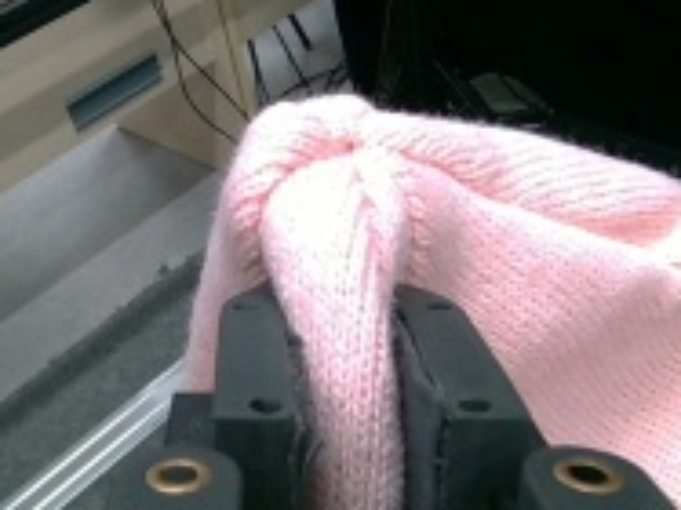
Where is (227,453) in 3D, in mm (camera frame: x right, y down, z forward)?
(-11, 19, 76)

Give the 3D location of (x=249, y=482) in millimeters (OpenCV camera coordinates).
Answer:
(-9, 23, 77)

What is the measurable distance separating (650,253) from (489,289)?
37 mm

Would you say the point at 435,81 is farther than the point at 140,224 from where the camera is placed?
No

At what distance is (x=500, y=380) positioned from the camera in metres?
0.09

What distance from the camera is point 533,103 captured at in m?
1.68

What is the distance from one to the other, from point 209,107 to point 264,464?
5.514 feet

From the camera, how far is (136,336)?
1458 millimetres

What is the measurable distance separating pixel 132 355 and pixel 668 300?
1.36m

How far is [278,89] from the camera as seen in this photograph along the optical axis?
6.805 ft

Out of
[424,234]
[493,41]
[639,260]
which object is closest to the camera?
[424,234]

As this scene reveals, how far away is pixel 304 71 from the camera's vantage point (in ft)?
7.01

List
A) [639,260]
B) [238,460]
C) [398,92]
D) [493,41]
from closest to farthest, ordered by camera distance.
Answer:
[238,460], [639,260], [398,92], [493,41]

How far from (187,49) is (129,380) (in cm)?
64.7

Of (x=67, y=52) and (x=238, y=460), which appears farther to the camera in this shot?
(x=67, y=52)

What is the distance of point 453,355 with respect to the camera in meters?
0.09

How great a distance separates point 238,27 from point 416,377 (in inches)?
63.48

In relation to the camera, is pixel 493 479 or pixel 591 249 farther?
pixel 591 249

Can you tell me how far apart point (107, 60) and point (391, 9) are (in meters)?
0.51

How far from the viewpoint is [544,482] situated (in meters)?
0.07

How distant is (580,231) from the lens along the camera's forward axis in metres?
0.15

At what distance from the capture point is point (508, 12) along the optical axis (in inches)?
62.74

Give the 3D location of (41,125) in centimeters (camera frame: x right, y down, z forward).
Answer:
(-52.3, -22.6, 134.9)
